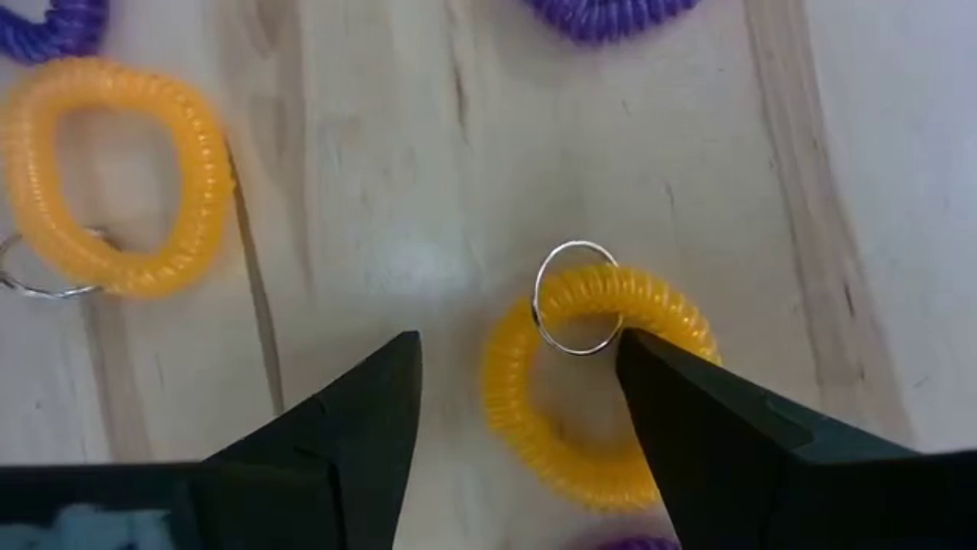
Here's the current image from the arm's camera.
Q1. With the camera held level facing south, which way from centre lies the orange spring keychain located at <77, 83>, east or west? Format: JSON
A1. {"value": "east"}

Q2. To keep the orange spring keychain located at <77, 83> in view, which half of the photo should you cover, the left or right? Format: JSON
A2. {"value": "right"}

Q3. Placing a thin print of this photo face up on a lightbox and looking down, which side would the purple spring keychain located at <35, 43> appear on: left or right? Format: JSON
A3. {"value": "left"}

